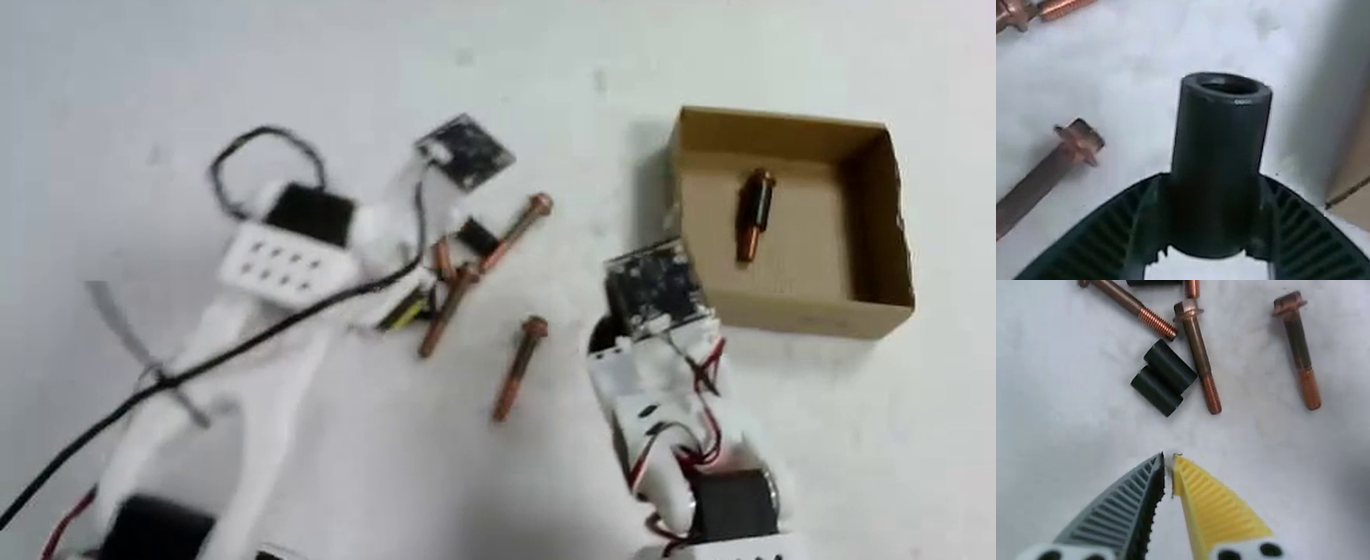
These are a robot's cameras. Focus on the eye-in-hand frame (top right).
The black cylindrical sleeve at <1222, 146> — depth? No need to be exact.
11 cm
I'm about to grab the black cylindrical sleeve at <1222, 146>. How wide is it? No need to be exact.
2 cm
